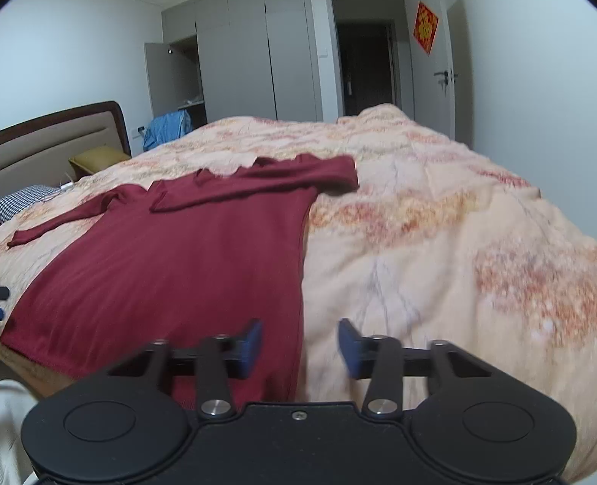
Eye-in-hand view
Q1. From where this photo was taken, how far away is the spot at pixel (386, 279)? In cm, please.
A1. 24.2 centimetres

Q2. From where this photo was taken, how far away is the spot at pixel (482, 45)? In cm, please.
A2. 155.8 centimetres

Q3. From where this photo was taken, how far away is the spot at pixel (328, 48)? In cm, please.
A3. 249.3 centimetres

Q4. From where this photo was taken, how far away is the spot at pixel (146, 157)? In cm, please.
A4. 126.8 centimetres

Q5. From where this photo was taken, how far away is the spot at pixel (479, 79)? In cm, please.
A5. 180.3 centimetres

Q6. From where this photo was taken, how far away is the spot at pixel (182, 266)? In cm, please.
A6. 27.1 centimetres

